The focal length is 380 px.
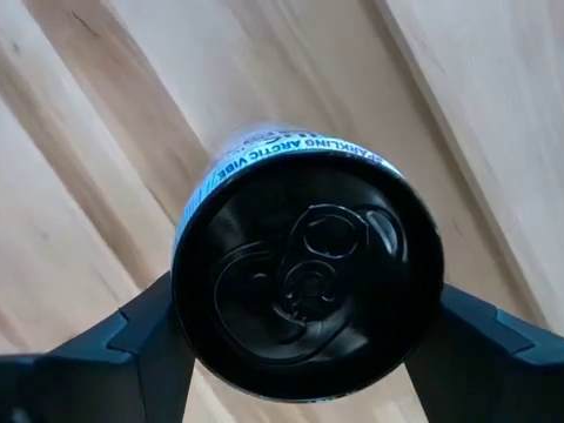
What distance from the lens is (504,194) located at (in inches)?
7.97

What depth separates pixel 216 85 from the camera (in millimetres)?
229

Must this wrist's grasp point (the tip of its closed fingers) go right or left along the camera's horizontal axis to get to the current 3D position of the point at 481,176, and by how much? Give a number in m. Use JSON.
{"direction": "right", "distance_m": 0.097}

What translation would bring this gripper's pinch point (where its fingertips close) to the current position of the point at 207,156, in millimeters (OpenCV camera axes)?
(-53, -53, 127)

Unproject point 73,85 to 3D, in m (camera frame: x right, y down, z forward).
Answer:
(-0.126, -0.077, 0.224)

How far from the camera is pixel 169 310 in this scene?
0.248 ft

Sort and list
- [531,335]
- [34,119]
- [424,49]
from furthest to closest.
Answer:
1. [34,119]
2. [424,49]
3. [531,335]

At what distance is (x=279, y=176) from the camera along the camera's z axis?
7.3 centimetres

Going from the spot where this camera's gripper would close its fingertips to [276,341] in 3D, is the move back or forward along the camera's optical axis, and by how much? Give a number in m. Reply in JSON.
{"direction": "back", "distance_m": 0.030}

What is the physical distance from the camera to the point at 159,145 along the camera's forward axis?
0.234 metres

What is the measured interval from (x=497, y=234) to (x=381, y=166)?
171mm

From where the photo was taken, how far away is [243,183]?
72mm

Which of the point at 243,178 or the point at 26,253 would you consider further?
the point at 26,253

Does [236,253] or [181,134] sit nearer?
[236,253]

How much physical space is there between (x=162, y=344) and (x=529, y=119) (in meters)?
0.206

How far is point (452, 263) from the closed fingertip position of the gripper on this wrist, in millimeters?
183

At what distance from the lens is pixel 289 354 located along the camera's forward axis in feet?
0.264

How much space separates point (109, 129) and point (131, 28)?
6.1 cm

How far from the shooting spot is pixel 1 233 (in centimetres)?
23.9

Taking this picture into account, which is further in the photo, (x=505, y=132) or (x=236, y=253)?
(x=505, y=132)

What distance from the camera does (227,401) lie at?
26.9 centimetres

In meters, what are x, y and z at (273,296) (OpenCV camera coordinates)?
(-0.002, 0.017, 0.077)

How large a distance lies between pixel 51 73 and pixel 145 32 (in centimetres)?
6.3

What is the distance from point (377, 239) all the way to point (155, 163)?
0.622ft

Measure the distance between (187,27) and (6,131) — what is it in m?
0.129

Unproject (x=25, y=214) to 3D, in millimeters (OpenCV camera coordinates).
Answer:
(-166, 2, 237)

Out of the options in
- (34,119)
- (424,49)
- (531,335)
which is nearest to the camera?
(531,335)
